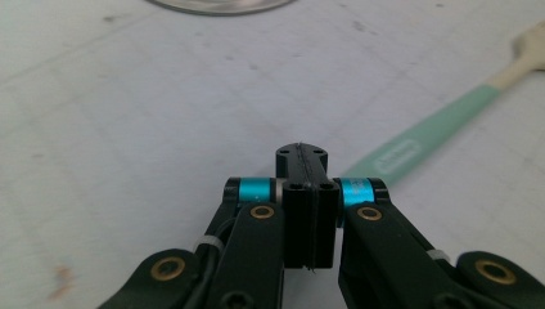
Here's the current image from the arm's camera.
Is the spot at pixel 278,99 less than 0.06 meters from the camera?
No.
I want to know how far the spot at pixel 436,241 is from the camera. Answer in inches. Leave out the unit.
4.4
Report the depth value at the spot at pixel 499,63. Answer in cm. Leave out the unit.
16.4
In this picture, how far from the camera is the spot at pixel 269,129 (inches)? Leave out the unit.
5.2
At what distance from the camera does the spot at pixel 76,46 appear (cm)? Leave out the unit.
14.8
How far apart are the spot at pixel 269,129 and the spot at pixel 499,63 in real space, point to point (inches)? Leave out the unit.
5.7
